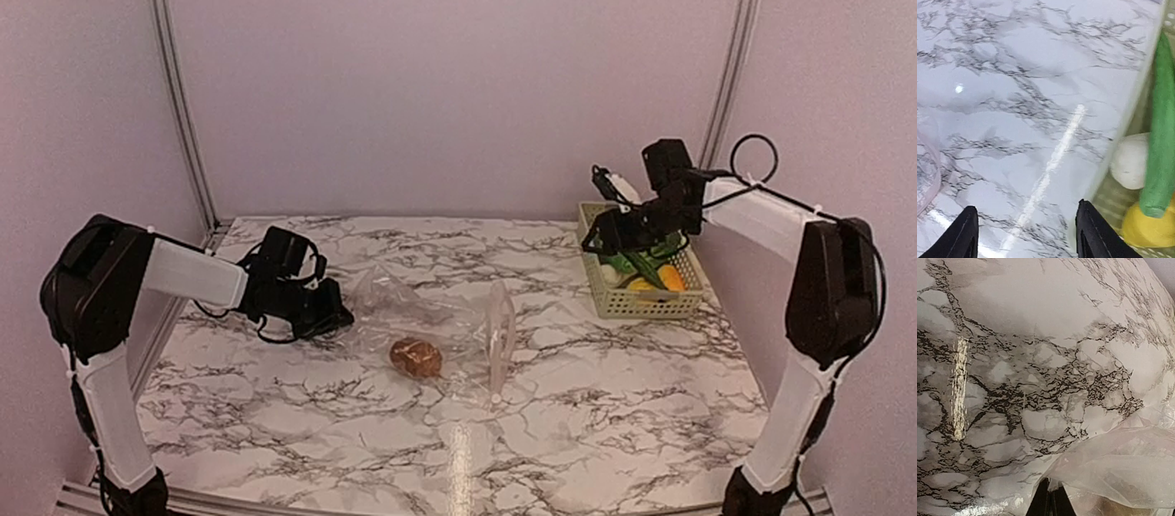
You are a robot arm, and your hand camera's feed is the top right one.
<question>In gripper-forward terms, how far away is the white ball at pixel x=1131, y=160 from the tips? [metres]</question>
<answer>0.071 m</answer>
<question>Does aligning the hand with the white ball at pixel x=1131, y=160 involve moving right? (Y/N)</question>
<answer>Y</answer>
